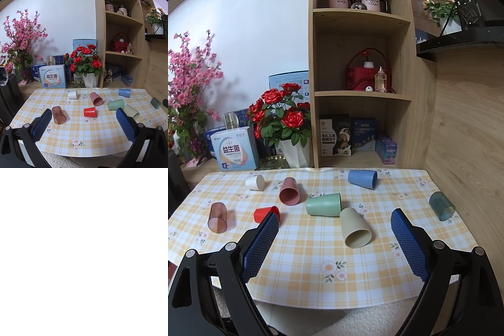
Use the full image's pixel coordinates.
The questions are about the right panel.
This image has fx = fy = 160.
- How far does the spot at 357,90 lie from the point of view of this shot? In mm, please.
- 753 mm
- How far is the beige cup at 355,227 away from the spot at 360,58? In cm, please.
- 85.7 cm
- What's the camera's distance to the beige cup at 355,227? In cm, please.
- 36.8 cm
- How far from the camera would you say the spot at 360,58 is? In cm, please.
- 74.5 cm
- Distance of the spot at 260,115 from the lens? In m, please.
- 0.547 m
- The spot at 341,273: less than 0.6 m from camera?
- yes
